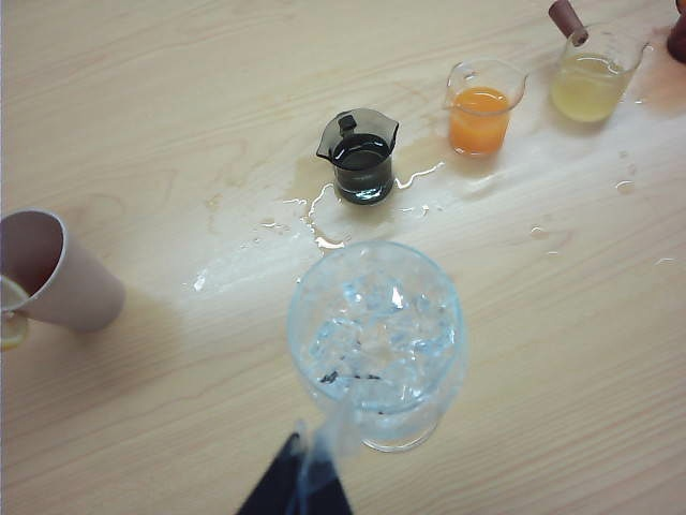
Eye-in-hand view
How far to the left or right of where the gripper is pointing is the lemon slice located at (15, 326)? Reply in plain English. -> With respect to the gripper tips, the lateral displacement of the lemon slice located at (15, 326) is 21.5cm left.
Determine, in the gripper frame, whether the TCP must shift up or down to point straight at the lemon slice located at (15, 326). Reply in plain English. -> In the gripper's own frame, pointing straight at the lemon slice located at (15, 326) requires the gripper to move down.
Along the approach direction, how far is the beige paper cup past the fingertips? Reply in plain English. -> To be level with the beige paper cup, the gripper must still advance 22.5cm.
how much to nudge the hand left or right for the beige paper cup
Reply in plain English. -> Taken left-right from the claw, the beige paper cup is located 19.1cm left.
